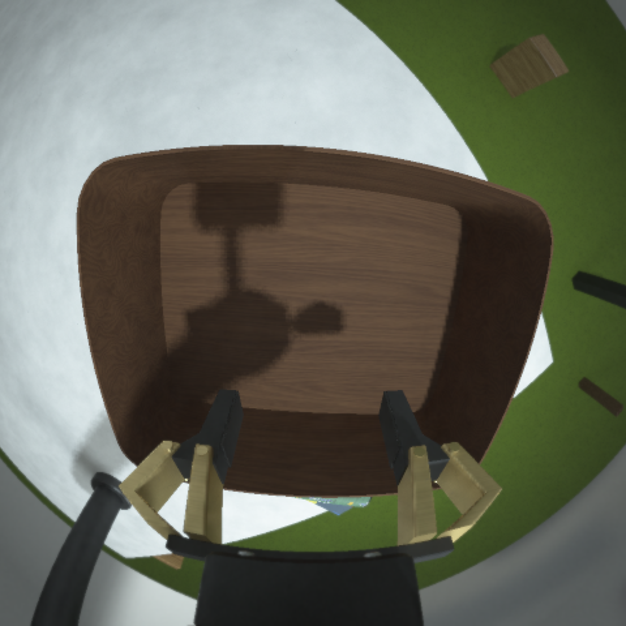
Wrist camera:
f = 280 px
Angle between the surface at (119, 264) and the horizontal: 90 deg
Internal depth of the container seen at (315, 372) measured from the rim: 11.6 centimetres
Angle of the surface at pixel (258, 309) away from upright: 90 deg
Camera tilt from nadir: 17 deg
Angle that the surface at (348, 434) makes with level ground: 90 deg
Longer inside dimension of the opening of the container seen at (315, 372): 30.5 centimetres
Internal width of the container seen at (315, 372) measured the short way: 23.5 centimetres
